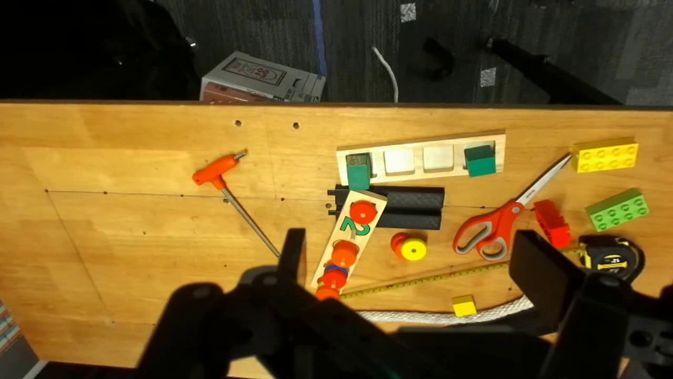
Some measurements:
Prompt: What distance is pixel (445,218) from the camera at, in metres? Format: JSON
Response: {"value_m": 0.566}

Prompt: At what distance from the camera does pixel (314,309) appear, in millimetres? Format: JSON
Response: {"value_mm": 94}

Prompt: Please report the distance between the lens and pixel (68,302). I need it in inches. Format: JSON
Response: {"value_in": 30.3}

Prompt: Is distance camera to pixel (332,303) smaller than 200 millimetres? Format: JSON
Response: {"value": true}

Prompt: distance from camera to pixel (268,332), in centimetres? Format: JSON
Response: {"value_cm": 11.5}

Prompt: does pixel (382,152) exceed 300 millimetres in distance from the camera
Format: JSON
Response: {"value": true}

